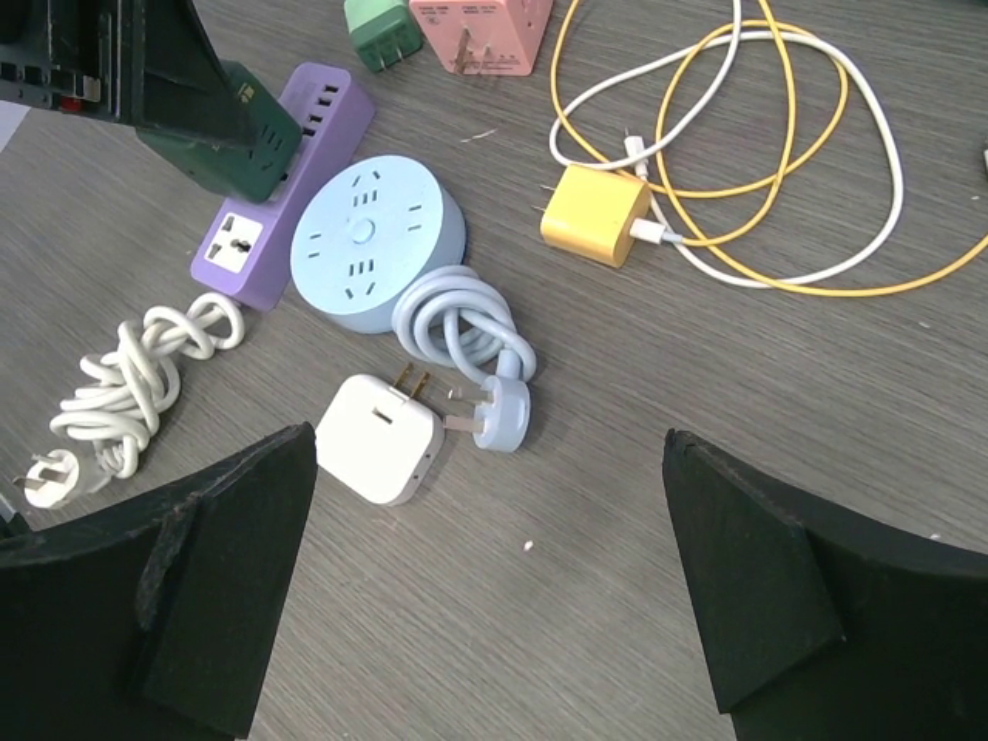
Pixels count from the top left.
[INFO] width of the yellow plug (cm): 5.6
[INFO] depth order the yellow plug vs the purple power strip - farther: purple power strip
